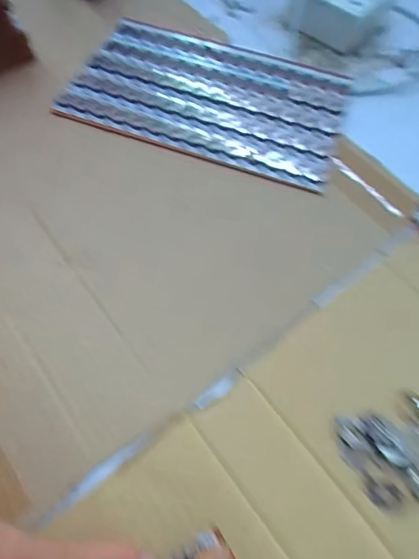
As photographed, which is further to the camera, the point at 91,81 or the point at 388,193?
the point at 91,81

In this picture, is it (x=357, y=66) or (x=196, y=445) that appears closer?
(x=196, y=445)

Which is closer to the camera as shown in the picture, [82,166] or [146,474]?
[146,474]

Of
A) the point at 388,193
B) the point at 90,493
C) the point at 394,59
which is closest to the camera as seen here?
the point at 90,493

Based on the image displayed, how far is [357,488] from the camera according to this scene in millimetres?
219

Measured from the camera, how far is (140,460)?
0.728 feet

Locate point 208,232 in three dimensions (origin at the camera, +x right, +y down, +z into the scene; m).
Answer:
(-0.001, -0.045, 0.365)

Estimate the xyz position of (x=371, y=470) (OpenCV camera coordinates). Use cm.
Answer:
(9.4, 11.1, 22.2)

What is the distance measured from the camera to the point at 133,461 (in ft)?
0.726

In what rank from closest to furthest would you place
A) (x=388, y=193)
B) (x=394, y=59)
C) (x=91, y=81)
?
(x=388, y=193) → (x=91, y=81) → (x=394, y=59)

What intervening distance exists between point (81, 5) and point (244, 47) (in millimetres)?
192

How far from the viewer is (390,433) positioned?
0.231m

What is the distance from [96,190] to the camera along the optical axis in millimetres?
362

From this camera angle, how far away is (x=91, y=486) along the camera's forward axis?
215 millimetres

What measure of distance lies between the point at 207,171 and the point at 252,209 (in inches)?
2.05

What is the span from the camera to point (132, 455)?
0.223 metres

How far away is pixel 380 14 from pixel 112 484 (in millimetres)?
536

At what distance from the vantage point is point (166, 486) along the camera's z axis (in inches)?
8.55

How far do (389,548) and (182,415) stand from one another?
0.435 ft

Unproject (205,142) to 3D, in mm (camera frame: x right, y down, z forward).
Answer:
(-3, -119, 333)

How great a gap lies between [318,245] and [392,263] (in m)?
0.073

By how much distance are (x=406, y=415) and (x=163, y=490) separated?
154 mm

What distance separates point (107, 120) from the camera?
340 millimetres
